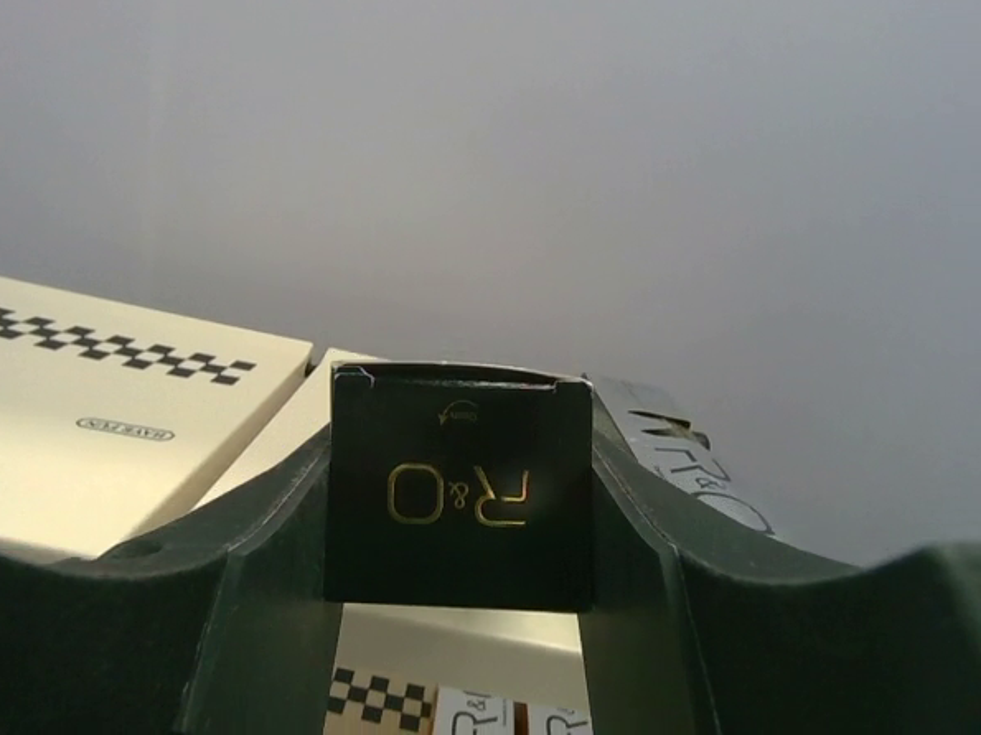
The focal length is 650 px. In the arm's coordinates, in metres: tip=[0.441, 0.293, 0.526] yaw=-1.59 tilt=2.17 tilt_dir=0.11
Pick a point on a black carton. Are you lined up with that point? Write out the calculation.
Black carton: pixel (457, 510)
Spot straight below the gripper: (409, 704)
Gap right in the image ≈ 0.000 m
Gap up in the image ≈ -0.039 m, after correcting for the viewing angle (in raw pixels, the point is above the landing spot)
Image right, in the arm's axes = (cos(yaw), sin(yaw)) = (cos(-1.59), sin(-1.59)) = (-0.019, -1.000)
Image up, in the arm's axes = (-sin(yaw), cos(yaw)) = (1.000, -0.019)
Move = gap right * image right + gap up * image up = 0.000 * (-0.019, -1.000) + (-0.039) * (1.000, -0.019) = (-0.039, 0.001) m
Target = tip + move = (0.441, 0.293) + (-0.039, 0.001) = (0.402, 0.294) m
Distance to move = sqrt((-0.039)^2 + 0.001^2) = 0.039 m
Lined up (within 0.02 m)? 0.039 >= 0.02, so no
